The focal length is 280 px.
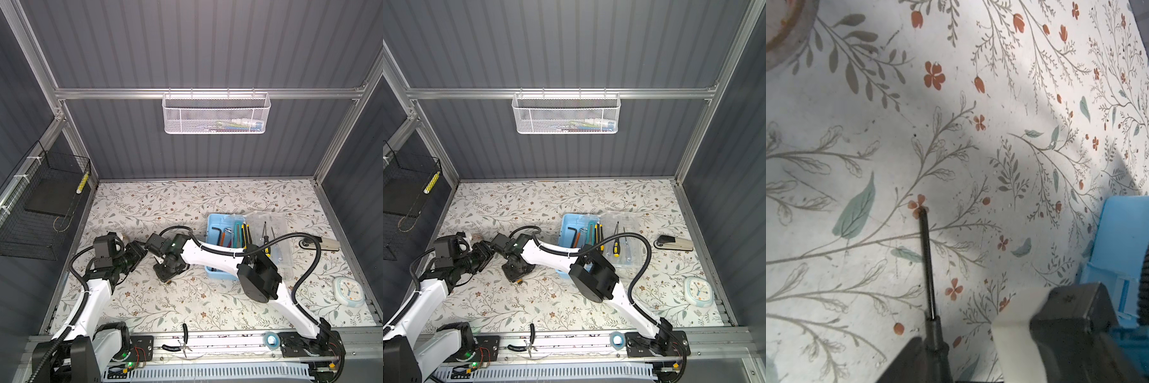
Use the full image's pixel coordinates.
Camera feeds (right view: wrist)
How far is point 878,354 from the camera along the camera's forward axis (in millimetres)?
171

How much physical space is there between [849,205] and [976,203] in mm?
88

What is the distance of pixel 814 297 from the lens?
0.498 feet

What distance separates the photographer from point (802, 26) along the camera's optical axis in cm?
12.3

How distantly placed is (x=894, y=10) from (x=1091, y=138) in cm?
25.3

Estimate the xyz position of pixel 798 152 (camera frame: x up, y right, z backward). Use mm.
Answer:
(17, -72, -146)

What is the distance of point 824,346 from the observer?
155 mm

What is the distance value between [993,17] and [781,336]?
0.230 metres

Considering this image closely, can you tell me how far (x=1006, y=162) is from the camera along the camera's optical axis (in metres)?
0.232

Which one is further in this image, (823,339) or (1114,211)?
(1114,211)

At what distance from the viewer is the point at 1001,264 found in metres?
0.231

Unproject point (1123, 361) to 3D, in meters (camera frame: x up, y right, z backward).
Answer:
(-0.045, 0.047, -0.072)

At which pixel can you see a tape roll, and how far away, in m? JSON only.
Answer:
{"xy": [800, 23], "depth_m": 0.122}

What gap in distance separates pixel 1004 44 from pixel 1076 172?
0.154 m

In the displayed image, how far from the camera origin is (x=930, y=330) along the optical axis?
0.188 metres

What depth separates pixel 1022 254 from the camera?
248mm

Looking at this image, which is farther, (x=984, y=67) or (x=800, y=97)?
(x=984, y=67)

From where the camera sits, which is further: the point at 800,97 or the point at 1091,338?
the point at 800,97
